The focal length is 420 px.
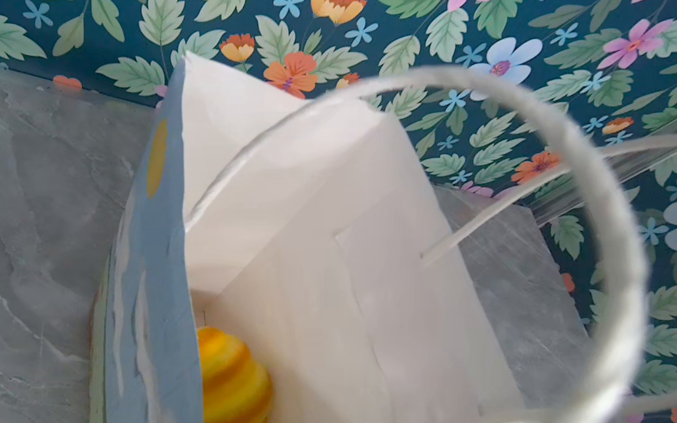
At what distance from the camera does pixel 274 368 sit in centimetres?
27.3

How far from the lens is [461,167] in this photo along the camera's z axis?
0.776 meters

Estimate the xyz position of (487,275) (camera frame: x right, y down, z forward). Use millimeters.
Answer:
(210, 95, 711)

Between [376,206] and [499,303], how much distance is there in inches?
20.86

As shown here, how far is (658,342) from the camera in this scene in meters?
0.788

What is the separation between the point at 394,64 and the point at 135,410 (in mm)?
508

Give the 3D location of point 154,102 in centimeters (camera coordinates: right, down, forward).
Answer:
(-23.1, -12.9, 49.9)

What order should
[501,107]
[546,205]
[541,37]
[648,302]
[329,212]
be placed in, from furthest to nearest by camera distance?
[546,205], [648,302], [501,107], [541,37], [329,212]

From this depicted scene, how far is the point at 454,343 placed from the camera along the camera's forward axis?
0.615 ft

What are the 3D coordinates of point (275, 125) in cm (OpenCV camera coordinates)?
(-3.0, -3.6, 19.5)

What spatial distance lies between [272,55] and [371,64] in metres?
0.124

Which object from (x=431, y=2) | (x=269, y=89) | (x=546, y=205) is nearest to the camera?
(x=269, y=89)

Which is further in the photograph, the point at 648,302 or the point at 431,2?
the point at 648,302

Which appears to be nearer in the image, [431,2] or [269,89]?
[269,89]

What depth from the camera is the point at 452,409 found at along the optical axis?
0.183 meters

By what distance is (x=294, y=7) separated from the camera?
466 mm

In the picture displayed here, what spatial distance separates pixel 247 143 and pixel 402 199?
77mm

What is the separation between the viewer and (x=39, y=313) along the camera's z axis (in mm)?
296

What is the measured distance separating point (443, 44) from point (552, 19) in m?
0.117

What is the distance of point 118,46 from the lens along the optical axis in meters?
0.431

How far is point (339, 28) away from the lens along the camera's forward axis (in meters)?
0.503

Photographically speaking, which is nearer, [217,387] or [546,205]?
[217,387]

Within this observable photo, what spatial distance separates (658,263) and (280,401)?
0.747 meters
